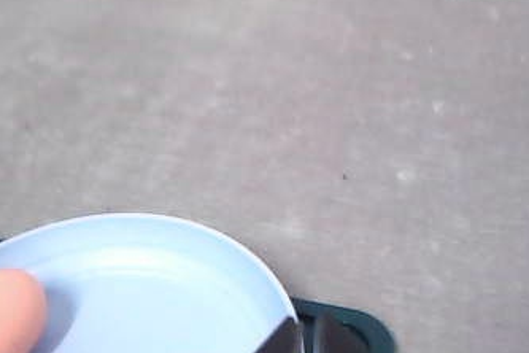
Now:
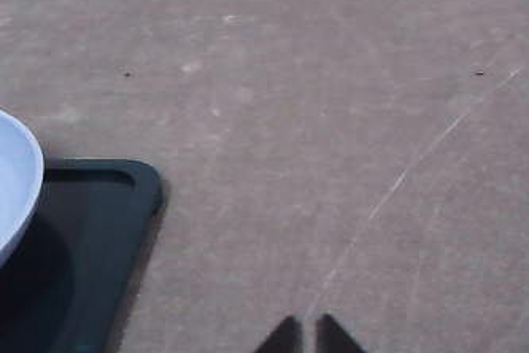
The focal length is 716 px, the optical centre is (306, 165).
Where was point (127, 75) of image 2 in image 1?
[345, 178]
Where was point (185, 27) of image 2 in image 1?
[396, 115]
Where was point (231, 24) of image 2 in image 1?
[441, 116]
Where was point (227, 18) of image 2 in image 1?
[437, 106]
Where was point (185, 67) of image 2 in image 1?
[400, 174]
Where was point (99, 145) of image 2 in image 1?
[327, 275]
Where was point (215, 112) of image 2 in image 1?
[434, 245]
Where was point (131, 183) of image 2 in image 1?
[364, 340]
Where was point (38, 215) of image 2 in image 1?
out of view
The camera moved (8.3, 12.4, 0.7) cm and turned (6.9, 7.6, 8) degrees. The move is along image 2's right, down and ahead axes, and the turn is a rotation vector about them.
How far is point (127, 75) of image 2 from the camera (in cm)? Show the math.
Match in image 1: (345, 178)
Lens distortion: small
Without the rotation = (345, 178) rotated by (-6.9, -7.6, -8) degrees = (258, 266)
Parallax in y = 266 - 75 = 191 px
Pixels from centre = 266 - 165 = 101 px
Depth = (focal length × move down - pixels from centre × move ahead) / parallax = (716 × 12.4 - 101 × 0.7) / 191 = (8878.4 - 70.7) / 191 = 8807.7 / 191 = 46.1 cm
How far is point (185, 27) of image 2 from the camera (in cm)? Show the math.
Match in image 1: (396, 115)
Lens distortion: small
Without the rotation = (396, 115) rotated by (-6.9, -7.6, -8) degrees = (299, 196)
Parallax in y = 196 - 27 = 169 px
Pixels from centre = 196 - 165 = 31 px
Depth = (focal length × move down - pixels from centre × move ahead) / parallax = (716 × 12.4 - 31 × 0.7) / 169 = (8878.4 - 21.7) / 169 = 8856.7 / 169 = 52.4 cm
